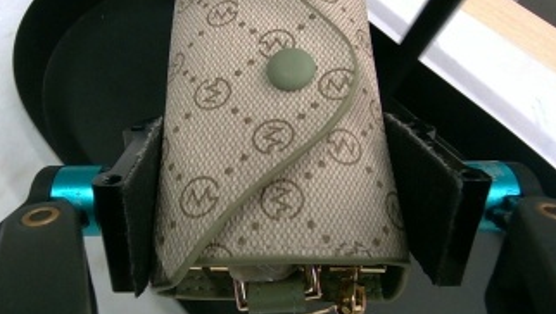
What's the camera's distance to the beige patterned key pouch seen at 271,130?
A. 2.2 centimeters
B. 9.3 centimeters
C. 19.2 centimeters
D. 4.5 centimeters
B

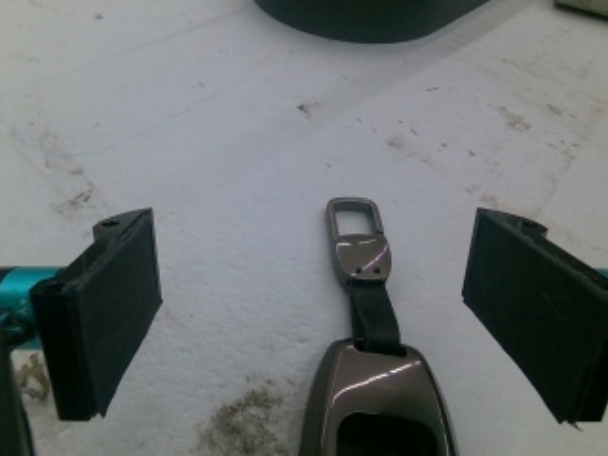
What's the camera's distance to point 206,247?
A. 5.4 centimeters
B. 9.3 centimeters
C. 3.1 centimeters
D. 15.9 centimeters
D

